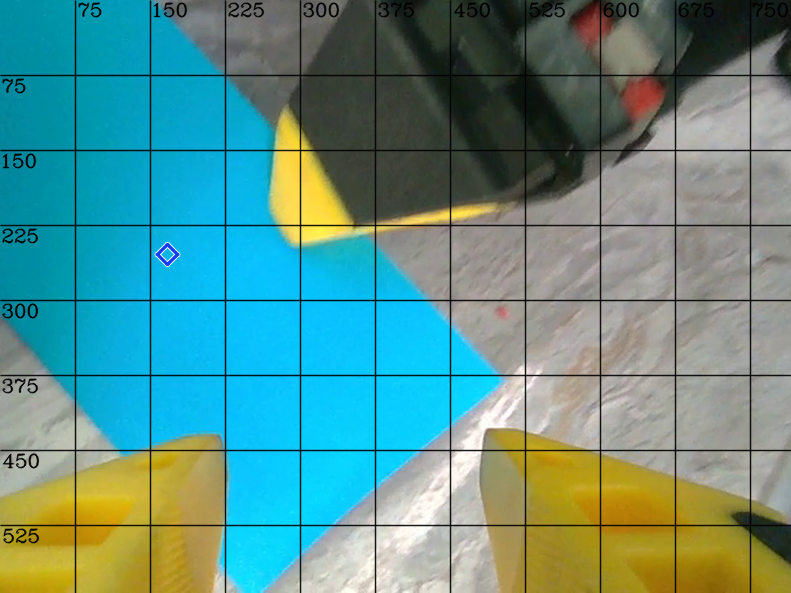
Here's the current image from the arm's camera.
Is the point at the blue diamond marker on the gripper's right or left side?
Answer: left
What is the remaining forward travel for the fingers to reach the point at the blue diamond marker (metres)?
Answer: 0.088 metres
